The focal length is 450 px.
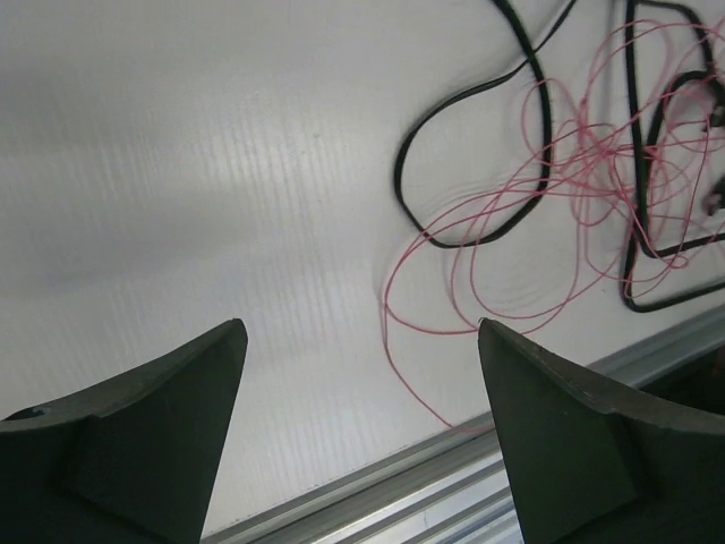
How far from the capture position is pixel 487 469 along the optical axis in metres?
0.34

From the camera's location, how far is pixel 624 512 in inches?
2.65

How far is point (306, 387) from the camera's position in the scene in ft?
0.85

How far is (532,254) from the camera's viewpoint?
0.31 meters

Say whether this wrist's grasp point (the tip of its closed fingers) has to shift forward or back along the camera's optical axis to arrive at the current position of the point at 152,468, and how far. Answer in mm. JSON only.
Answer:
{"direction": "back", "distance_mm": 63}

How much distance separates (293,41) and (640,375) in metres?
0.40

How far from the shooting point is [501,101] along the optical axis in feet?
0.88

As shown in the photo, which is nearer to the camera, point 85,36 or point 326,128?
point 85,36

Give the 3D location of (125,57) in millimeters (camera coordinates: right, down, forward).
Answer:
(-102, -94, 186)

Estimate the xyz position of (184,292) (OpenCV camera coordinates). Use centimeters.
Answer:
(-8.9, 0.7, 21.9)

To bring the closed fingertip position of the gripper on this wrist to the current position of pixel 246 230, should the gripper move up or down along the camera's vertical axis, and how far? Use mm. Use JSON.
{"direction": "up", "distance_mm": 42}

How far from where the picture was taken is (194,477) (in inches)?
4.21

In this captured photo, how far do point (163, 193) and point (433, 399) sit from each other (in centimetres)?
21.0

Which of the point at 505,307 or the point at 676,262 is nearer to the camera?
the point at 505,307

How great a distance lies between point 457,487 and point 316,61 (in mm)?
303

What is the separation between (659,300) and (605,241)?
101mm

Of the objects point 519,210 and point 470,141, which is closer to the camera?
point 470,141

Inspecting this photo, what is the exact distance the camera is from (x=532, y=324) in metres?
0.33

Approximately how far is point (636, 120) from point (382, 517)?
33.5 centimetres

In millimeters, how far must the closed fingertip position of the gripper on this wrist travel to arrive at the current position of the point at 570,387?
75

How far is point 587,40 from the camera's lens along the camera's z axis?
0.938 feet

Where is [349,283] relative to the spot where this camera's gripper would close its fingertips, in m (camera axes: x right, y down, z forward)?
(-0.007, -0.014, 0.106)

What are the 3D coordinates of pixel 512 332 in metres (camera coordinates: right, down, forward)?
(0.042, 0.015, 0.128)

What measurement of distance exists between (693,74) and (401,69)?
25.2 cm

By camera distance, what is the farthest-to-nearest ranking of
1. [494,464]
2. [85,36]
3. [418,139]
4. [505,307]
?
1. [494,464]
2. [505,307]
3. [418,139]
4. [85,36]

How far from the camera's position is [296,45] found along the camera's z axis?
8.41 inches

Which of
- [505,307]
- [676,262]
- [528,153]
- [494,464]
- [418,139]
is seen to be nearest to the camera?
[418,139]
